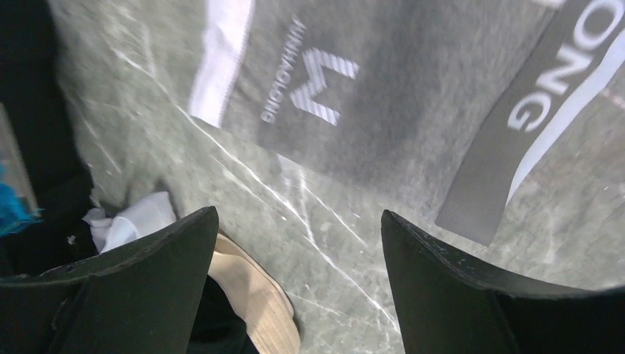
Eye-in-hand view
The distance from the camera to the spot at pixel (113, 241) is 21 centimetres.
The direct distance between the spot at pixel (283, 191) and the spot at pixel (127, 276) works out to 14 centimetres.
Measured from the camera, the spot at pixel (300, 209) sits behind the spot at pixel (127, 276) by 14 centimetres.
